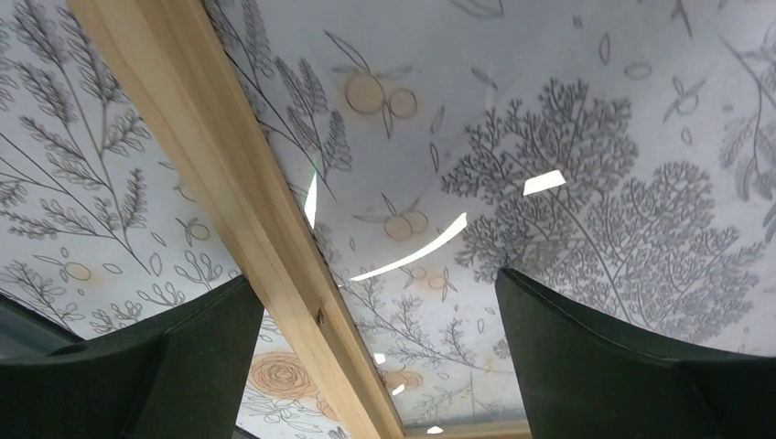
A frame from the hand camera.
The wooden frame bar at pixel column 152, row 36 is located 0.101 m from the end effector's fingertips.
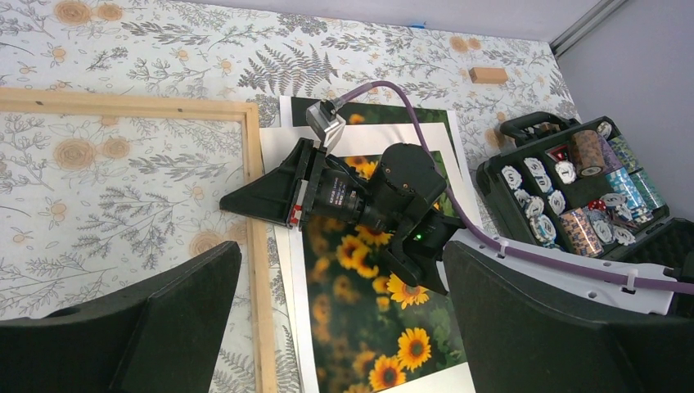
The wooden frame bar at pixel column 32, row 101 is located 0.448 m from the end effector's fingertips.
